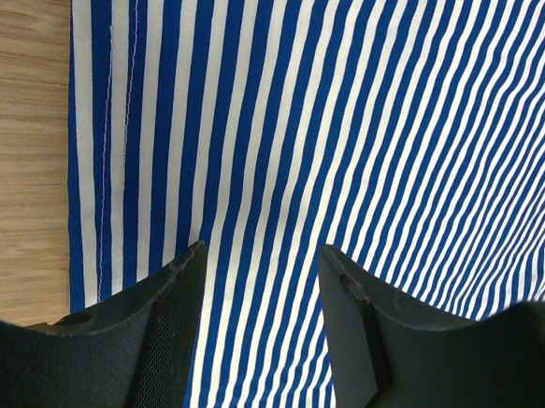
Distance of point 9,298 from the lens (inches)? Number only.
5.1

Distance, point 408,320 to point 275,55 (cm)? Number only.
9.7

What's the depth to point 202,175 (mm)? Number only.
137

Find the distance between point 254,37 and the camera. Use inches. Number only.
4.8

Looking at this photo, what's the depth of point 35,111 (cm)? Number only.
10.6

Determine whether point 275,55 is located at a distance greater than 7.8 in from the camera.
No

